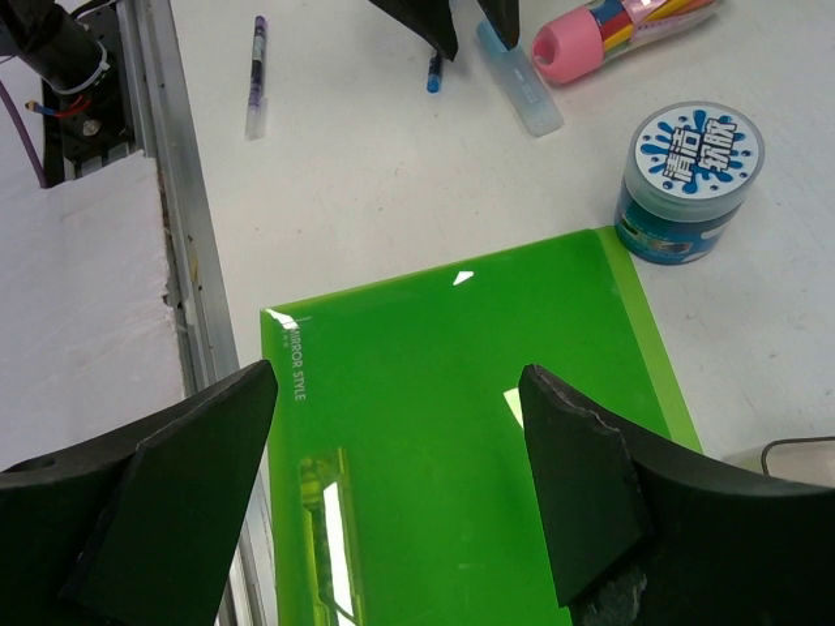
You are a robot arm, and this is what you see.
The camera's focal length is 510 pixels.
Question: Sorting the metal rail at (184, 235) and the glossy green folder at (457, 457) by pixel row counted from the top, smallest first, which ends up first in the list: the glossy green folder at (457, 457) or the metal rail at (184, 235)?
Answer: The metal rail

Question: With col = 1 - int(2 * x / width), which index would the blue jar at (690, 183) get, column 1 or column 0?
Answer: Column 0

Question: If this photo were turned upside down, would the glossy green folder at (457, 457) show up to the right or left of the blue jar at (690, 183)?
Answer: Right

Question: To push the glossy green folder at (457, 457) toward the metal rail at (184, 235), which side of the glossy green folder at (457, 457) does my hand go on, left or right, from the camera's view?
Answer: Right

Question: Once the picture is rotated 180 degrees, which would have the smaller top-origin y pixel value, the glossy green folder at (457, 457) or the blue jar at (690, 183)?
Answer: The glossy green folder

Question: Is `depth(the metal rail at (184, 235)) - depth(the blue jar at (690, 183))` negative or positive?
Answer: Positive

